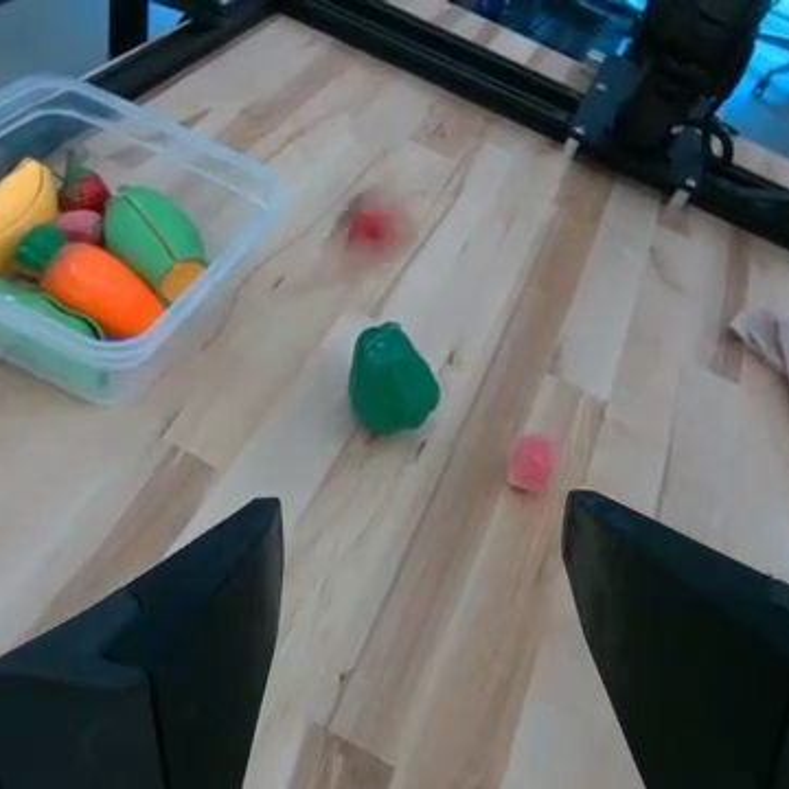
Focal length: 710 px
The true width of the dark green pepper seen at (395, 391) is 1.7 in.
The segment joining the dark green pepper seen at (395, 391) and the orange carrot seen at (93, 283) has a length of 6.5 in.
